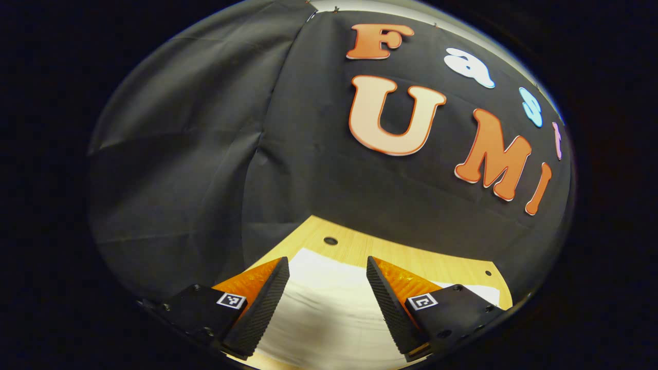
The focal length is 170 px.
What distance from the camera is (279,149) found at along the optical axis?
0.603 m

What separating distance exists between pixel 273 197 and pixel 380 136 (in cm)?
51.0

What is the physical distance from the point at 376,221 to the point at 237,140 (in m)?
0.643

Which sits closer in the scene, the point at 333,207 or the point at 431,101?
the point at 431,101

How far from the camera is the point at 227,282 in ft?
0.275

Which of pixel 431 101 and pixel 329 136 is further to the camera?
pixel 329 136

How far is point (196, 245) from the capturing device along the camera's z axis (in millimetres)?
461

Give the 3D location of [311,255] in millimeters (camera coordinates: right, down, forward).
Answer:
(-54, 235, 458)

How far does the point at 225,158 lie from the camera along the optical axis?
500 mm

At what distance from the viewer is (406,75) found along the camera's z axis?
0.376 meters

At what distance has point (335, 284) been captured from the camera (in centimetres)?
35.4

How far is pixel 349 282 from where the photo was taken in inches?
14.51

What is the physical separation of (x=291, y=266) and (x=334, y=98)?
24.37 inches

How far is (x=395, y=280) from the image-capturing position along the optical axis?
96 mm

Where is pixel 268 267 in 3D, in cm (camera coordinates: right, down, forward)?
(-5.2, 7.8, 11.9)

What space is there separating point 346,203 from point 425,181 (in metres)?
0.316

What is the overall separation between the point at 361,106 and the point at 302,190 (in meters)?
0.428

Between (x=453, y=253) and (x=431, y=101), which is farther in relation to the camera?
(x=453, y=253)

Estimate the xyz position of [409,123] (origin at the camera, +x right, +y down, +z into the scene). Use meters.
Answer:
(0.255, -0.230, 0.440)

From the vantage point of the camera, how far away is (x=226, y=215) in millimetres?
580

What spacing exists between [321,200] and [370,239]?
27.8 centimetres
